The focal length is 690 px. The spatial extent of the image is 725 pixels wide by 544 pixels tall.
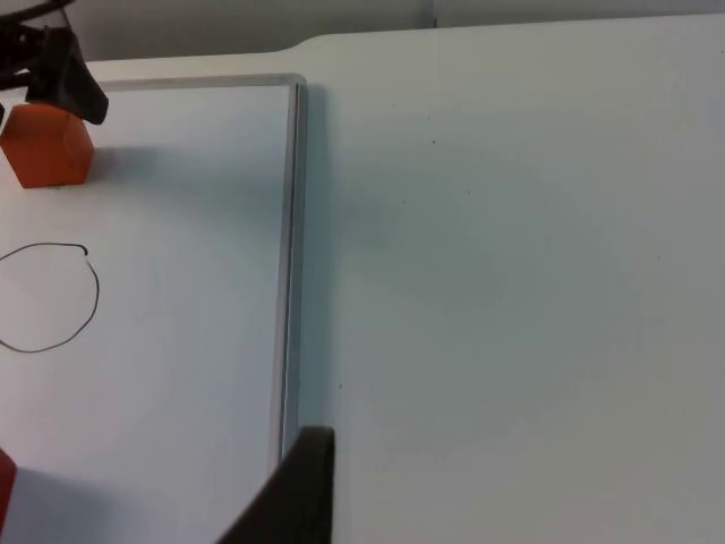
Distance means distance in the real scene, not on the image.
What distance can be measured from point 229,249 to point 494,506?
26.7 centimetres

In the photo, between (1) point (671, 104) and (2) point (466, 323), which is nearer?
(2) point (466, 323)

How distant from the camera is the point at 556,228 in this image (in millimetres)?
529

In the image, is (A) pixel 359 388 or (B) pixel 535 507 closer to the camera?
(B) pixel 535 507

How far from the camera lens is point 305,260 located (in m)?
0.518

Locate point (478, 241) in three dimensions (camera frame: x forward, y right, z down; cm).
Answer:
(52.3, 8.9, -3.8)

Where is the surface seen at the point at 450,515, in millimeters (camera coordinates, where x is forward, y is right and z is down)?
(387, 49, 125)

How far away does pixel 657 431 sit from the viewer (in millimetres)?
414

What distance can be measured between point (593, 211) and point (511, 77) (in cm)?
19.2

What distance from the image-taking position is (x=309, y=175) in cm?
58.3

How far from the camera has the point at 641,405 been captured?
1.397 feet

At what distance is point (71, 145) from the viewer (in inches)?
21.95

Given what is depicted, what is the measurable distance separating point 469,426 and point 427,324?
0.082 m

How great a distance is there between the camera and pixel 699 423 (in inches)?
16.39

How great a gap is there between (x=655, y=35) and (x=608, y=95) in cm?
12.1

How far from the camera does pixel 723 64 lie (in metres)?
0.662

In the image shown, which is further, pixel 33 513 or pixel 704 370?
pixel 704 370

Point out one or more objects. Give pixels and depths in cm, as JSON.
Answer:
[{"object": "orange cube", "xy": [48, 147], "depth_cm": 54.6}, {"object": "circle", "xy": [45, 300], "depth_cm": 49.6}]
